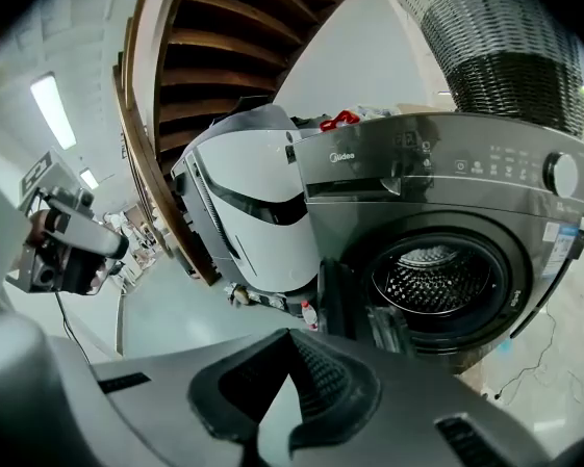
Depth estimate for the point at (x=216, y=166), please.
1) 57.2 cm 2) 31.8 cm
1) 57.2 cm
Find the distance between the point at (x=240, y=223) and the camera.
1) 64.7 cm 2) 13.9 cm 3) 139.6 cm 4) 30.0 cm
1) 64.7 cm
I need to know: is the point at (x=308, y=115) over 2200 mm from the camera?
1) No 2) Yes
1) No
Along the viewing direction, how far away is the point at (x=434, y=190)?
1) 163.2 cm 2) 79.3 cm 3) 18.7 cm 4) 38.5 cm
3) 18.7 cm
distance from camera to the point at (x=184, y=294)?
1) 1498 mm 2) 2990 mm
1) 1498 mm
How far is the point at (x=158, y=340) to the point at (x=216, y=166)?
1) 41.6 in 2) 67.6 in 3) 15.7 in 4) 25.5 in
2) 67.6 in
